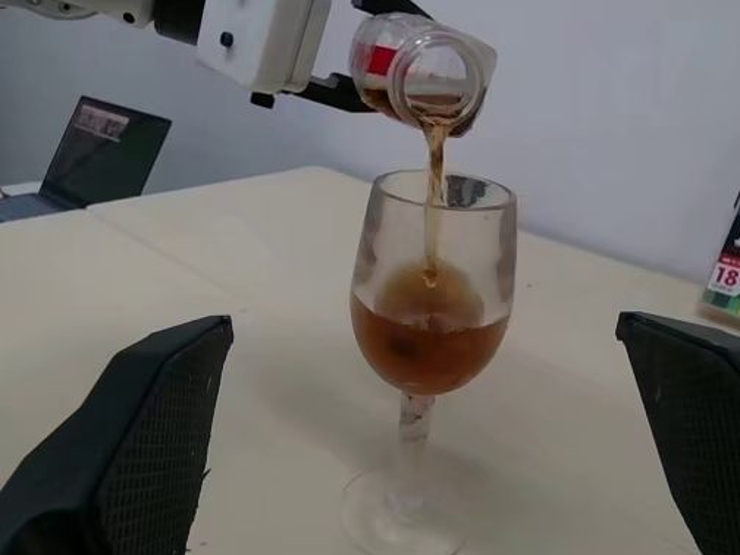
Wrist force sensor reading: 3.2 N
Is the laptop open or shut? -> The laptop is open.
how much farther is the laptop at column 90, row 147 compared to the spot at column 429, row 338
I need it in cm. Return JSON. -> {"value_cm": 88}
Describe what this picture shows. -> A robot arm tips a clear container to pour brown liquid into a stemmed glass on a pale table, with a laptop in the background.
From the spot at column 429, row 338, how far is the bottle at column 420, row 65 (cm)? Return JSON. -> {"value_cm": 11}
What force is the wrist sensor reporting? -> The wrist sensor is reporting 3.2 N.
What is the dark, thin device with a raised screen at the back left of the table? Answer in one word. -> Laptop
